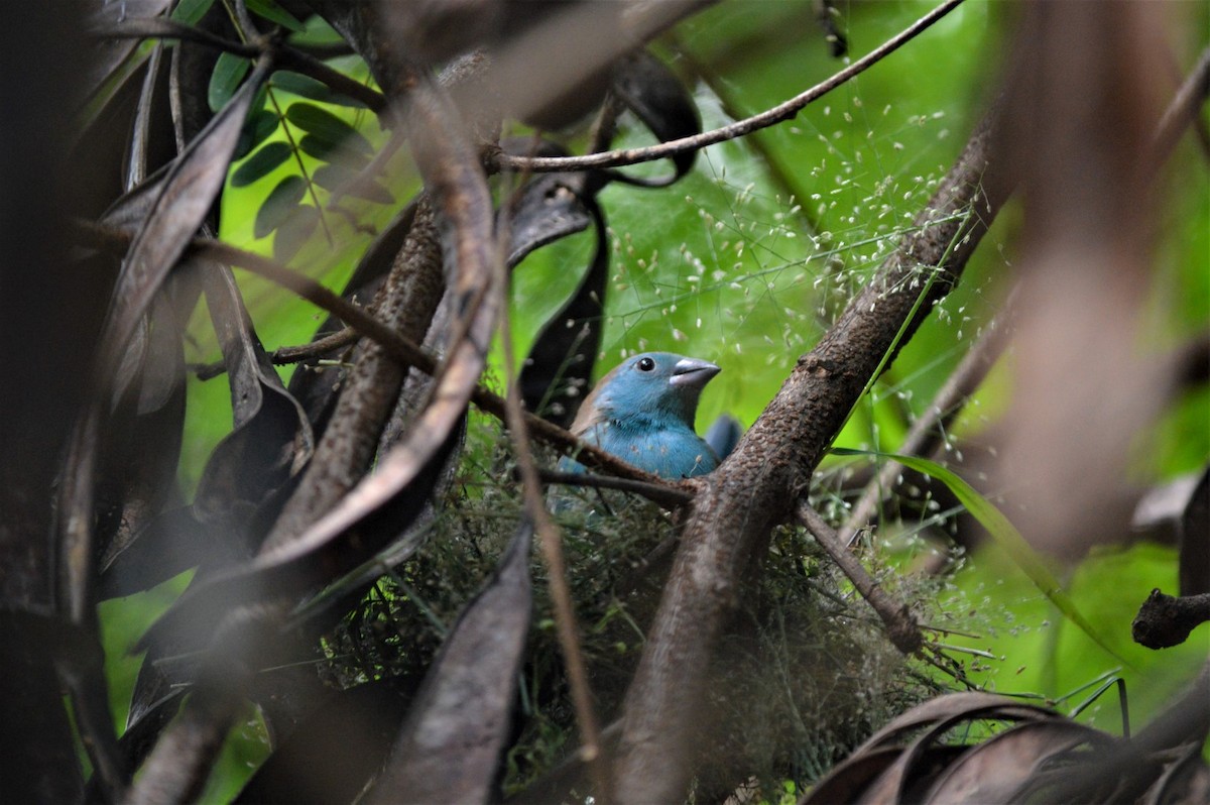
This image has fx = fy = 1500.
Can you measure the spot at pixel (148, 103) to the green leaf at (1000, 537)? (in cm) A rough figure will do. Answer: 24
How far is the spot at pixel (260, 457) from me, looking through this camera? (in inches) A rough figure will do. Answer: 13
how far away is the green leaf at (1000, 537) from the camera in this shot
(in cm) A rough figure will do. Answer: 37
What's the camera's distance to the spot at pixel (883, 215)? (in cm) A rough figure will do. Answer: 41
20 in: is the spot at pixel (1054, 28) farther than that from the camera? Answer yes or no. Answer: No.
